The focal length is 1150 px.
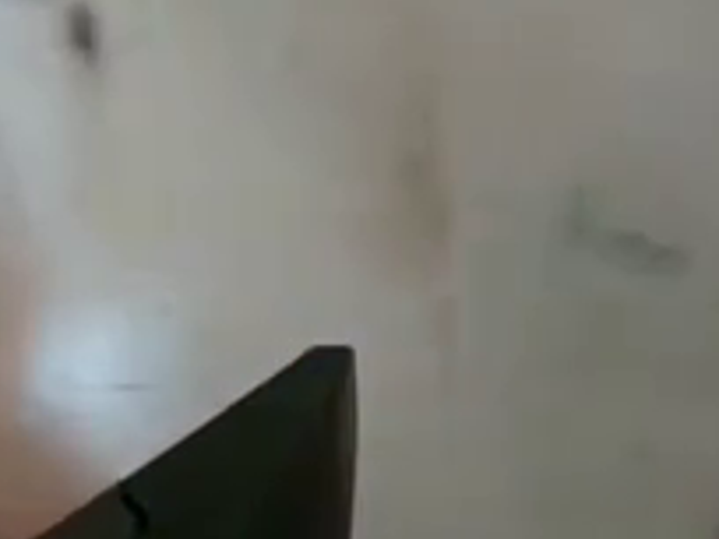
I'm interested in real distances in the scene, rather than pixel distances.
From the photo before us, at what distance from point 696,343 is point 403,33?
41 mm

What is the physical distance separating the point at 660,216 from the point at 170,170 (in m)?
0.048

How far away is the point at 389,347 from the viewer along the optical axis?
0.399 ft

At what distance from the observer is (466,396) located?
12.3cm

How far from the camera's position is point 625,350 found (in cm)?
11.2

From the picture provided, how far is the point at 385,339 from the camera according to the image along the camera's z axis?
4.78 inches

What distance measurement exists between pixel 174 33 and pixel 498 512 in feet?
0.219

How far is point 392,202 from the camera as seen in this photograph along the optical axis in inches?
4.28

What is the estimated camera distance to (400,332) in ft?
0.394

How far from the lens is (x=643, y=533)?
0.421 ft

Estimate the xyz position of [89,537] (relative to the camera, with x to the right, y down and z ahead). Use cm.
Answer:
(-1.6, 1.6, 7.1)

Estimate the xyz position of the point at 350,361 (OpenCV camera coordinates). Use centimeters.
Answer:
(-0.1, 0.8, 10.4)

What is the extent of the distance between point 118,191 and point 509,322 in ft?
0.138

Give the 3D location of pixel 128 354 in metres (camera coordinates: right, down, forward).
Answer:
(-0.026, 0.010, 0.136)

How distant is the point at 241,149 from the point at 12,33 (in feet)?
0.079

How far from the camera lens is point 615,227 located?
0.102 meters

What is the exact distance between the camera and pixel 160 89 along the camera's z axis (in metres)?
0.109
